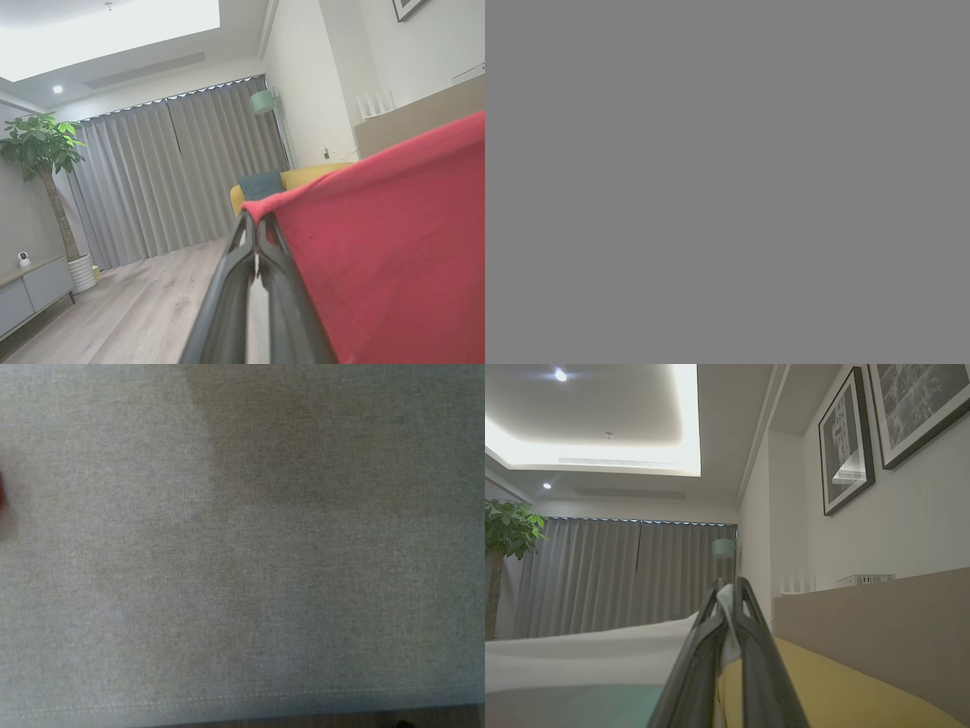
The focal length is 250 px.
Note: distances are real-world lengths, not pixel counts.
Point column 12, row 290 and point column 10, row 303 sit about 0.10m from each other.
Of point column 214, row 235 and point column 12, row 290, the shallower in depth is point column 12, row 290.
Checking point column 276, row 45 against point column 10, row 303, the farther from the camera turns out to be point column 276, row 45.
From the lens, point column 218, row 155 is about 3.53m away.
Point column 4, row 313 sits 1.67m from the camera.
